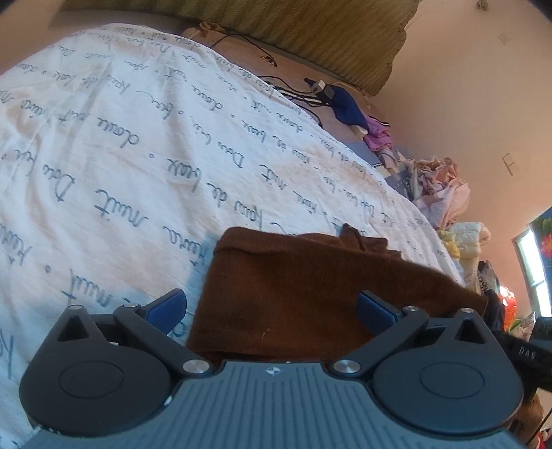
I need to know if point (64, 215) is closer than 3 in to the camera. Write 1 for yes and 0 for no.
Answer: 0
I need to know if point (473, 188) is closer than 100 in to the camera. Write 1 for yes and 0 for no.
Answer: 1
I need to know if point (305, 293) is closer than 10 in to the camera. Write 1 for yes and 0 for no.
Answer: 1
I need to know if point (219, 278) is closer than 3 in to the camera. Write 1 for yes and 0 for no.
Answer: 0
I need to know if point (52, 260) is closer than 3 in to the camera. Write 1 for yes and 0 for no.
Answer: 0
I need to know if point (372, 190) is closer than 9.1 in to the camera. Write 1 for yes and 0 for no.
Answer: 0
